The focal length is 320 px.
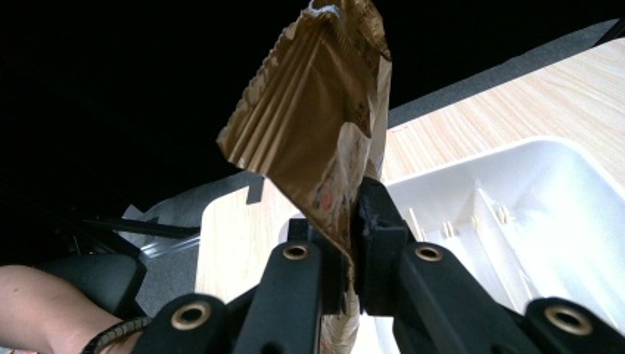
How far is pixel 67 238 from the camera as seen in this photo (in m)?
1.20

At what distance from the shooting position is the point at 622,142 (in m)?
0.31

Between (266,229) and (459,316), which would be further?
(266,229)

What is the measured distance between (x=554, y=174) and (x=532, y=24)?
0.97 m

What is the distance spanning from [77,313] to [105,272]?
0.11 metres

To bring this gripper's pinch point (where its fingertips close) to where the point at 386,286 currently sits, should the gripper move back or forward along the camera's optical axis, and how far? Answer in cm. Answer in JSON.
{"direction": "back", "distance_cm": 3.5}

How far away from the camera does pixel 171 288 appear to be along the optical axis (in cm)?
125.9

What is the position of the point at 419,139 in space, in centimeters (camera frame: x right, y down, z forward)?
(13.6, -4.7, 40.6)

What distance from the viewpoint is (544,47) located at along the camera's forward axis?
1052mm

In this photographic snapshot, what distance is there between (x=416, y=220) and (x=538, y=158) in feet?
0.35

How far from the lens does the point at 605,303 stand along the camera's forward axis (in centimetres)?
23.1

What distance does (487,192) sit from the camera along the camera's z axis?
0.28 m

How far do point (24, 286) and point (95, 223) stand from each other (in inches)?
42.43

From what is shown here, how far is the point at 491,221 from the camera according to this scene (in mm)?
253

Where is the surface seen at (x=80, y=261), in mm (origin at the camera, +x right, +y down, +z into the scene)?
(-309, 114, 425)

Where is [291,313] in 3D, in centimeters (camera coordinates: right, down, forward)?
(-0.4, 2.3, 5.4)

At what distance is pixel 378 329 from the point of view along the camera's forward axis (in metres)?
0.28

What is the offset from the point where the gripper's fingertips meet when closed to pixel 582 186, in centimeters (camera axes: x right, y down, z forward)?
(18.7, 0.1, 11.7)

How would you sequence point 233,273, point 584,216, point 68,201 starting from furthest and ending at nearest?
point 68,201 > point 233,273 > point 584,216

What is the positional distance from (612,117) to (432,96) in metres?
0.78

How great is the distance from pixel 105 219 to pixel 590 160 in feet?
4.91

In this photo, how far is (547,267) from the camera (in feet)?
0.86

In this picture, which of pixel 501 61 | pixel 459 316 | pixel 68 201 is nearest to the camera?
pixel 459 316

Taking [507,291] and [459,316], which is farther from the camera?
[507,291]

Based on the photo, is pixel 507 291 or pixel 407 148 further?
pixel 407 148

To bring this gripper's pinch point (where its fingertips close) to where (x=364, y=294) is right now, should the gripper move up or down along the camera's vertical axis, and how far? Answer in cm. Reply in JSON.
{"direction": "down", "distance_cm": 2.2}

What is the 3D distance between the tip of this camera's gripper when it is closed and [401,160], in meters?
0.30
